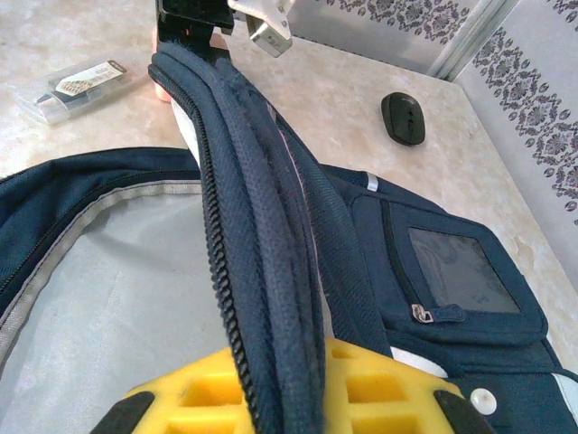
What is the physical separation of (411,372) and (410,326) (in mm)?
179

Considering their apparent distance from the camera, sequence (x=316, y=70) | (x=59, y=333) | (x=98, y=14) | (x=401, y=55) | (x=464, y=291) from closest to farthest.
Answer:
(x=59, y=333)
(x=464, y=291)
(x=98, y=14)
(x=316, y=70)
(x=401, y=55)

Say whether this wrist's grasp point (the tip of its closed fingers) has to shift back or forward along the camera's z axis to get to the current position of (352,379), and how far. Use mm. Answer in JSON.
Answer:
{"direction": "back", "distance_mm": 23}

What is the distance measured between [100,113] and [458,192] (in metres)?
0.44

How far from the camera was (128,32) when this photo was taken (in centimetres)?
43.4

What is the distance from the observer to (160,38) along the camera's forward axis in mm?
290

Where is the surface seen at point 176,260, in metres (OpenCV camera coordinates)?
(-0.077, 0.027, 0.243)

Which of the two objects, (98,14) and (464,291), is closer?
(464,291)

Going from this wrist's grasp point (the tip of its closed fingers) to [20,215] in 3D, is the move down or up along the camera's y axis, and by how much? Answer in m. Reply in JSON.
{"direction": "up", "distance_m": 0.038}

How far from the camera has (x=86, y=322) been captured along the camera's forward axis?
0.20m

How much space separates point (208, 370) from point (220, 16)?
0.31 metres

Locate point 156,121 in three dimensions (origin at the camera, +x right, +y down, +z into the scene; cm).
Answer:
(-13.8, -10.3, 36.8)

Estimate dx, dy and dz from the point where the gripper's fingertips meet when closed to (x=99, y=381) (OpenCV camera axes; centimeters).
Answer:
(-10.3, 5.1, 9.7)

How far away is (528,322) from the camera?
0.27 meters

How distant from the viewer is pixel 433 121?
0.56m

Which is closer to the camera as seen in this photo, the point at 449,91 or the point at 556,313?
the point at 556,313

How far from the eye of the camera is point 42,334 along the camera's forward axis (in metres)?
0.19

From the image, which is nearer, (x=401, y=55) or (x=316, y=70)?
(x=316, y=70)

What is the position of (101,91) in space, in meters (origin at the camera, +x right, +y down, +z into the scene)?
(-0.186, -0.128, 0.350)

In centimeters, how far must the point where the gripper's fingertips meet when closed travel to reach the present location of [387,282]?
17.8

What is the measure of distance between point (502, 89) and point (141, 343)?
661mm

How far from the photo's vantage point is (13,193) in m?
0.20

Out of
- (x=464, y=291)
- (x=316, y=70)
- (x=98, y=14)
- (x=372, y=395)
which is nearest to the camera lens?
(x=372, y=395)

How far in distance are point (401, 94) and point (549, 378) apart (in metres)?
0.40

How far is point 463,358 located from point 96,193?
26.9 centimetres

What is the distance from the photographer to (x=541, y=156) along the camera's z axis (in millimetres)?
518

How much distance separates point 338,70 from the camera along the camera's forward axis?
551 mm
